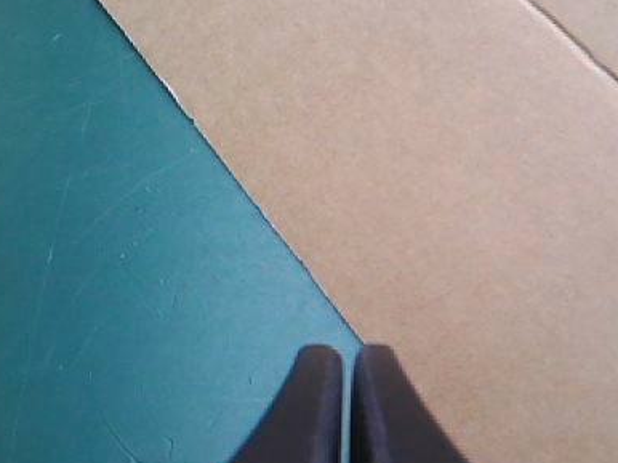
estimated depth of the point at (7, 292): 0.234 metres
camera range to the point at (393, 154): 0.239 metres
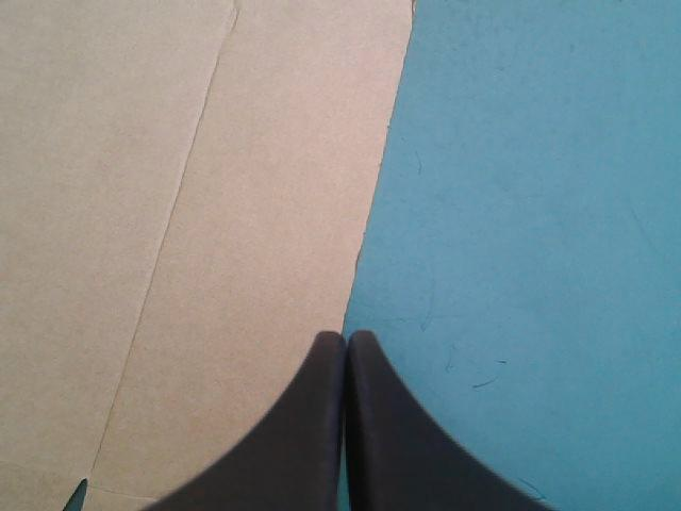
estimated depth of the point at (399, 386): 0.093 metres
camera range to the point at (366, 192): 0.277 metres
